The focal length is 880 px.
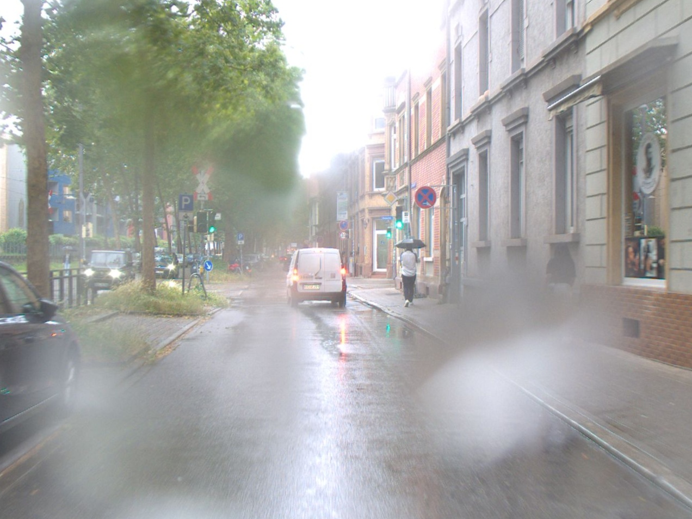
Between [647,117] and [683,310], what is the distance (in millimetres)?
3575

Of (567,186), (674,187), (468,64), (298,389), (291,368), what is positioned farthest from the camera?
(468,64)

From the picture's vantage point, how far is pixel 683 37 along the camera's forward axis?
1079 cm

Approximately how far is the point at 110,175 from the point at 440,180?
1835 inches

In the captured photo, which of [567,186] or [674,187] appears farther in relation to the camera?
[567,186]

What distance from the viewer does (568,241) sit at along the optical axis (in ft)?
45.7

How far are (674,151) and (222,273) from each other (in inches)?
1856

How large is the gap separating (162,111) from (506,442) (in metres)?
17.8

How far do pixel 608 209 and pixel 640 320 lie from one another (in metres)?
1.85

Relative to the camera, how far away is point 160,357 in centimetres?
1247

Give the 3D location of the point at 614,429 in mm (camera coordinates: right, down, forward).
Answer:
(2371, 1431, 7822)

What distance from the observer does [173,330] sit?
671 inches

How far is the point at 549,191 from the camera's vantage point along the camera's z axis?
16267mm

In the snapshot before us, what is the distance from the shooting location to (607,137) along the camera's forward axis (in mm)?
13293

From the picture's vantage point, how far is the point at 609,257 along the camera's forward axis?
1331 centimetres

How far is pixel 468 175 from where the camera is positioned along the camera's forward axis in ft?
76.5

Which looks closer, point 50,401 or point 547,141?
point 50,401

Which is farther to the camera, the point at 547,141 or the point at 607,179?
the point at 547,141

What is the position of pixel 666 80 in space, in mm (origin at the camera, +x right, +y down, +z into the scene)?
(4098, -2190, 11351)

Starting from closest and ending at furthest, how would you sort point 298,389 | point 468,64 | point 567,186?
point 298,389
point 567,186
point 468,64

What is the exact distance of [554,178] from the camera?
15985 mm

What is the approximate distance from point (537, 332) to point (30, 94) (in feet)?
27.0

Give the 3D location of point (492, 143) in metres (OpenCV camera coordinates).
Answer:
(3.43, -2.60, 20.66)
